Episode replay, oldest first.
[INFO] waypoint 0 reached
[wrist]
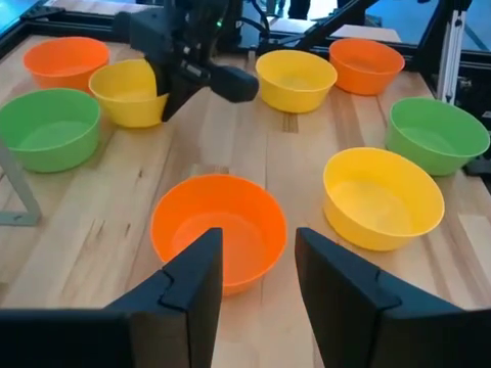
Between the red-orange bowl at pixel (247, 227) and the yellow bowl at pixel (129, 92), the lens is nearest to the red-orange bowl.
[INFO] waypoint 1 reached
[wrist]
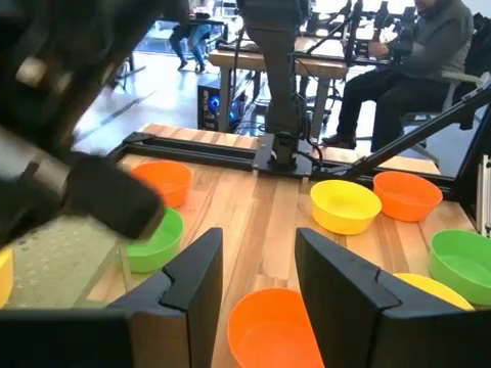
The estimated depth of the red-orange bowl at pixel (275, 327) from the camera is 40.8 centimeters.
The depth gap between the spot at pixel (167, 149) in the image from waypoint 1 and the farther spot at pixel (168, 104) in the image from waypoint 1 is 308.2 centimeters.
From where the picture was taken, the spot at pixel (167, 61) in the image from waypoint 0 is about 35.2 centimeters away.
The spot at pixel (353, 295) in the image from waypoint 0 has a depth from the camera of 6.8 centimeters.
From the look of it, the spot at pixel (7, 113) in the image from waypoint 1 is 13.6 centimeters from the camera.
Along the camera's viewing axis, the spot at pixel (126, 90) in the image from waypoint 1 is 421.3 centimeters out.
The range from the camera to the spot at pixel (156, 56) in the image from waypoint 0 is 33.9 centimeters.
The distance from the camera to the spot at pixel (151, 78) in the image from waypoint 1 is 450.2 centimeters.
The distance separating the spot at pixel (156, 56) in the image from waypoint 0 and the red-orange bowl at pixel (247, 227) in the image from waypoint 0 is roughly 20.1 centimeters.
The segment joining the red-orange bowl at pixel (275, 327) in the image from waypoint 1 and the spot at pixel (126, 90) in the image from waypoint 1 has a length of 434.5 centimeters.
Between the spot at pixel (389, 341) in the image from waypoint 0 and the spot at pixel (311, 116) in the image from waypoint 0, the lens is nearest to the spot at pixel (389, 341) in the image from waypoint 0.
